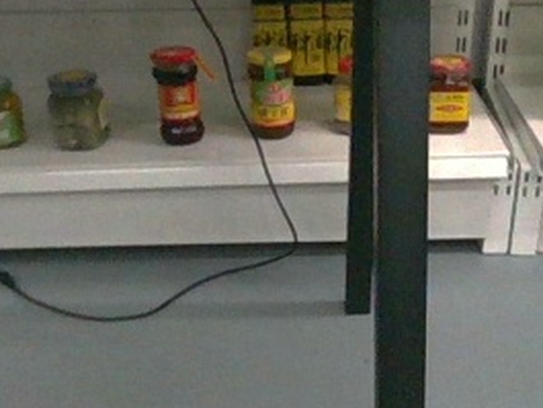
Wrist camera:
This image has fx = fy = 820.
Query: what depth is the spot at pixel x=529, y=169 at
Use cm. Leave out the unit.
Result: 119.3
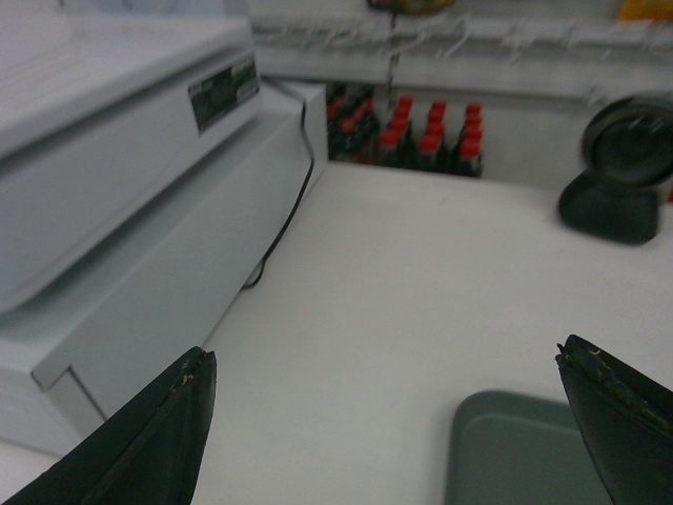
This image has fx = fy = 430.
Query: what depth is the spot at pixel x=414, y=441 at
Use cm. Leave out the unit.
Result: 27.6
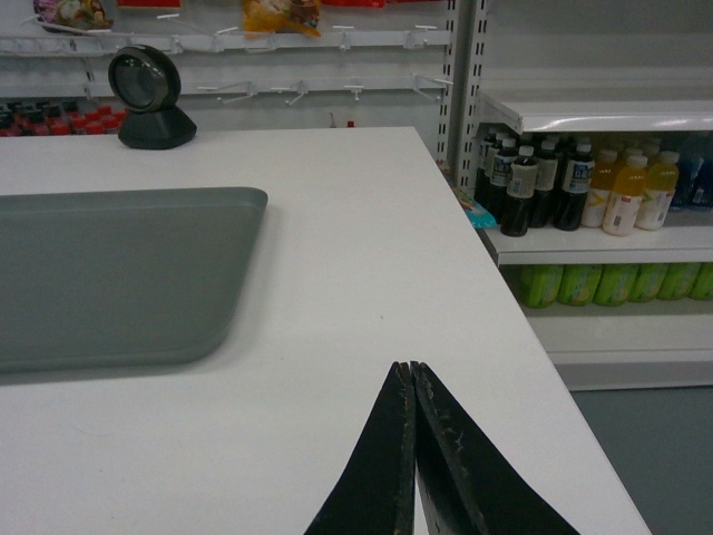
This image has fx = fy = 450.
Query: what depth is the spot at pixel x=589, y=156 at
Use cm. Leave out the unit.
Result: 104.3
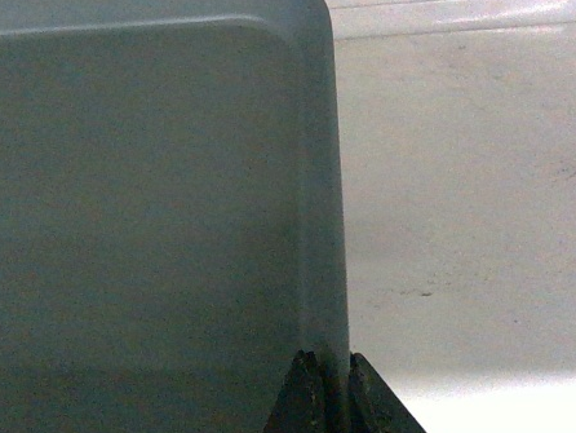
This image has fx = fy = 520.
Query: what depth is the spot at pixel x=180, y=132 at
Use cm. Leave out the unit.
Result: 14.4
